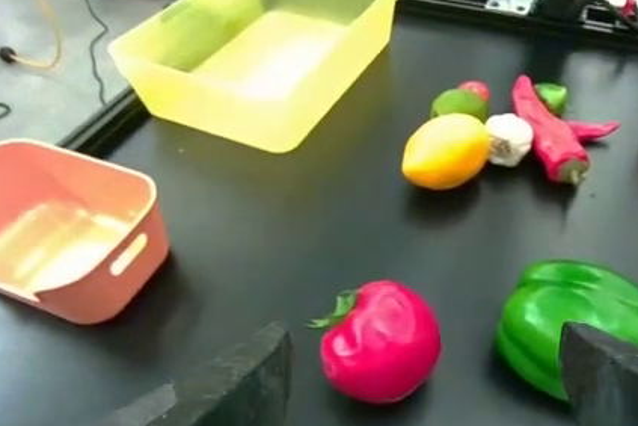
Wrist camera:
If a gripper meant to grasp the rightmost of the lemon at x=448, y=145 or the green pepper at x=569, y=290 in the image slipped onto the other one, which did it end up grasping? the lemon
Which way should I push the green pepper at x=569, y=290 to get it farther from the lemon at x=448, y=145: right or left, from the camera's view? right
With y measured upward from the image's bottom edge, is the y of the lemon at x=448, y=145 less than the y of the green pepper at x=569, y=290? no
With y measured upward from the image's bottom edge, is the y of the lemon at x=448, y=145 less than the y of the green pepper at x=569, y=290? no
